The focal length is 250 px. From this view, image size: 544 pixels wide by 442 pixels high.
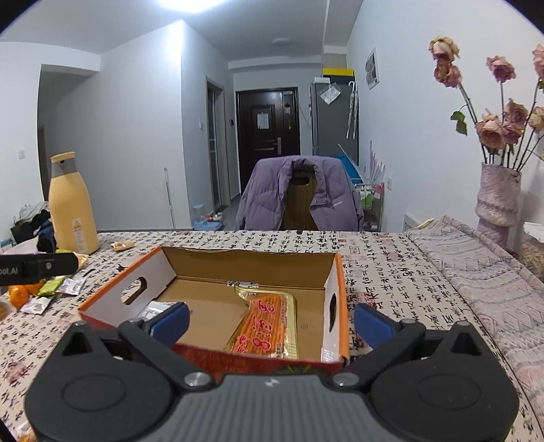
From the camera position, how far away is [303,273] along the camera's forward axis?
0.416 metres

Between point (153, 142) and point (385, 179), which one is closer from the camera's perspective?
point (385, 179)

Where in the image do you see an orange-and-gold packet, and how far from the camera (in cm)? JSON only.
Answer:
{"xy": [269, 326], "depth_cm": 31.7}

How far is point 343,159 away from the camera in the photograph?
8.155 ft

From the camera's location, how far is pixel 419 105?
3.470ft

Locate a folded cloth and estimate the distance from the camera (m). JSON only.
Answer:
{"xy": [476, 265], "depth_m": 0.431}

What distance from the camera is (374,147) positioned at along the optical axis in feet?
6.840

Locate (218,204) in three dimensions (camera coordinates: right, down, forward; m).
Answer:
(-0.840, -0.644, 3.836)

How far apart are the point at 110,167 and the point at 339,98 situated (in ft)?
9.795

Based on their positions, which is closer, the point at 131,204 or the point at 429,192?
the point at 429,192

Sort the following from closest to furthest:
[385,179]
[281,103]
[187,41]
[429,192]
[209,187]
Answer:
[429,192] → [385,179] → [187,41] → [209,187] → [281,103]

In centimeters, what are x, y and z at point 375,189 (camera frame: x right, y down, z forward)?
(84.0, -45.7, 192.1)

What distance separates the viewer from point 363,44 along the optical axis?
6.005 feet

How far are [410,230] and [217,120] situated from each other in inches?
150.51

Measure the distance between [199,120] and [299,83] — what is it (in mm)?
2231

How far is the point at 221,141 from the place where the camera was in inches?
149.92

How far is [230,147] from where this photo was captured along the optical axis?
4252 millimetres

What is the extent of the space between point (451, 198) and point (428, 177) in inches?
10.17

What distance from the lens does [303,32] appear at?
259.7 cm
